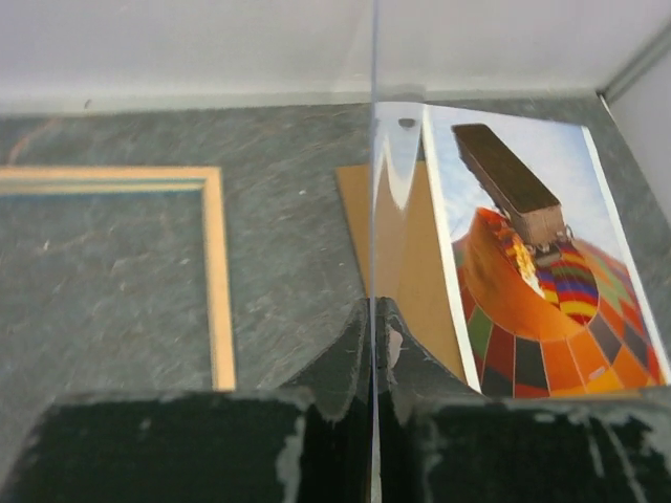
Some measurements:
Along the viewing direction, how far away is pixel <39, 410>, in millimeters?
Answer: 401
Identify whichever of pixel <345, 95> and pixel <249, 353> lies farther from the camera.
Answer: pixel <345, 95>
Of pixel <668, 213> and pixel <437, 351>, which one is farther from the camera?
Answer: pixel <668, 213>
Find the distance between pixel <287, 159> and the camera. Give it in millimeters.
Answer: 544
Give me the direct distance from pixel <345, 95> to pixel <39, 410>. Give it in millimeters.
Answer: 470
